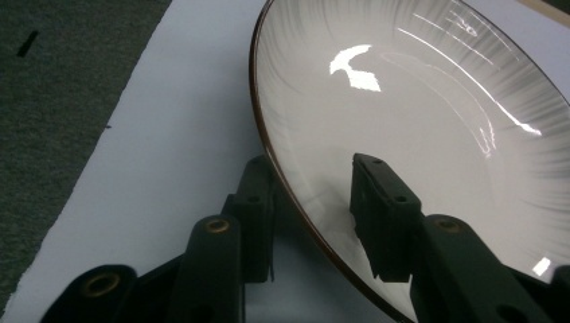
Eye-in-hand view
Which of the two, the point at (x=184, y=55) or the point at (x=444, y=24), is further from the camera?
The point at (x=444, y=24)
How far would I have to move to get from the point at (x=109, y=97) to the point at (x=430, y=211) in a straight line?
34.8 inches
Tell me the distance between the point at (x=331, y=260) and the point at (x=248, y=253).
0.8 inches
